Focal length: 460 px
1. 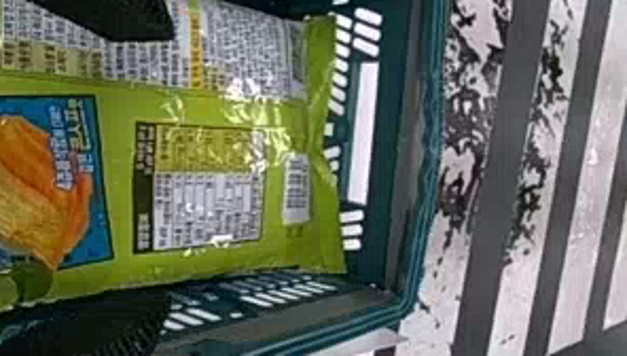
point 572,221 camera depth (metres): 2.64
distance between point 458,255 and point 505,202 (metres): 0.39
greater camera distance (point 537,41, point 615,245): point 615,245
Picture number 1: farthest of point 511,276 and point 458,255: point 511,276
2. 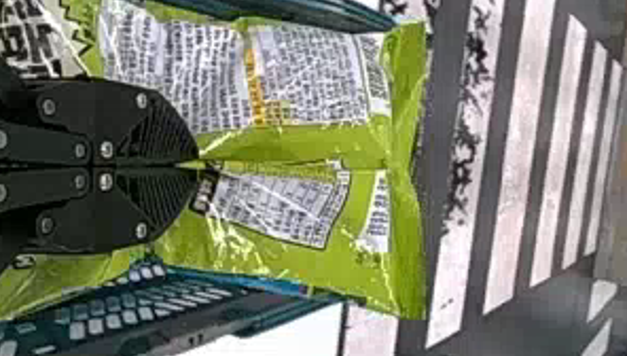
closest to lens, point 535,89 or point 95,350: point 95,350
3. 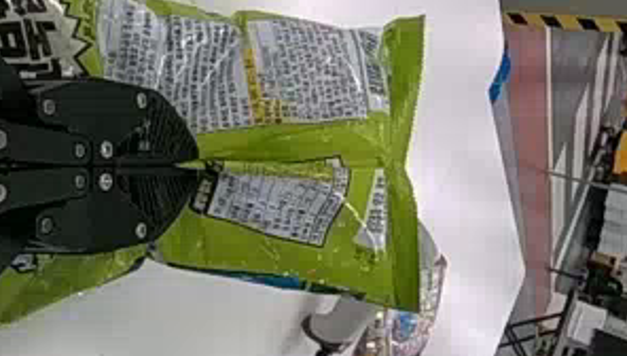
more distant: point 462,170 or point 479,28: point 462,170
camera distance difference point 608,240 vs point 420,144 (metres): 7.64
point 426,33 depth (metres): 0.47
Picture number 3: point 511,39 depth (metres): 2.76
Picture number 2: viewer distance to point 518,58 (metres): 2.79
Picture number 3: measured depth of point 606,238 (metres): 8.18
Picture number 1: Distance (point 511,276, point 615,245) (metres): 1.48
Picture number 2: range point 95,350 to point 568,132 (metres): 4.32
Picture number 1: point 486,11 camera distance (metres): 1.78
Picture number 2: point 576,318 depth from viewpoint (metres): 5.19
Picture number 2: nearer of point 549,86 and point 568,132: point 549,86
